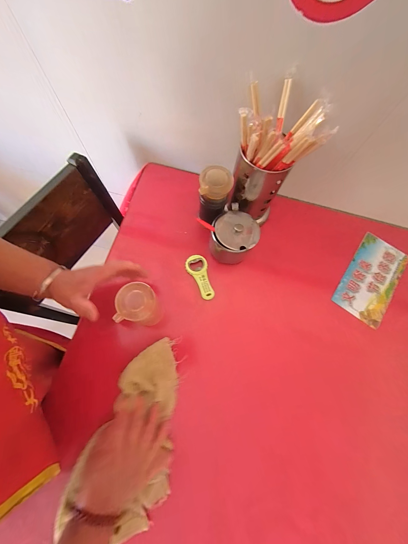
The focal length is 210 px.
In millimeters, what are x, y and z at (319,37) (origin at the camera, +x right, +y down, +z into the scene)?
(149, -302, 283)

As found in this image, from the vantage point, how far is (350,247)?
0.506m

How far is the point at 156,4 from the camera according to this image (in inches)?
11.31

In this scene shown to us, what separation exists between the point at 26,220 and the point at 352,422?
2.353 feet

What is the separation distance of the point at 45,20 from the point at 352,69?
1.461 feet

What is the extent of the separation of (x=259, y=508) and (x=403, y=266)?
22.40 inches

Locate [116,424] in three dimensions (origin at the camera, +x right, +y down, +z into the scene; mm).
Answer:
(-140, 242, 327)

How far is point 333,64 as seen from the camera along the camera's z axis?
0.995 ft

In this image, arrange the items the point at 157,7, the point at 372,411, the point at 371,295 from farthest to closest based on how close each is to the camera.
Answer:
the point at 371,295, the point at 372,411, the point at 157,7

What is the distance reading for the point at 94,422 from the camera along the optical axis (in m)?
0.382

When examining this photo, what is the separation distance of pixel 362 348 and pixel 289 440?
232mm

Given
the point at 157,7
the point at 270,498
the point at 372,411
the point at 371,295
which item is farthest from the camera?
the point at 371,295

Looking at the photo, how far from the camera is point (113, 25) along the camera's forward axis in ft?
1.019

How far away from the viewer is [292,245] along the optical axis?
0.508 metres

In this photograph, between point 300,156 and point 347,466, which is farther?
point 347,466

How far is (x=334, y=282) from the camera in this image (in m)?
0.478

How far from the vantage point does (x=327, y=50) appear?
293mm

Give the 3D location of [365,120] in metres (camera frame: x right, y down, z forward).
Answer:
(0.261, -0.244, 0.353)

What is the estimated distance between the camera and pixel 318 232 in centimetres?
51.7

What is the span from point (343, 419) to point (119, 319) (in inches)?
17.17

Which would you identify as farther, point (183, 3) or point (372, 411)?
point (372, 411)

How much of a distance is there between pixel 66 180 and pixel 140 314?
0.341 metres

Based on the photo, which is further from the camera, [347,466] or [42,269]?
[347,466]
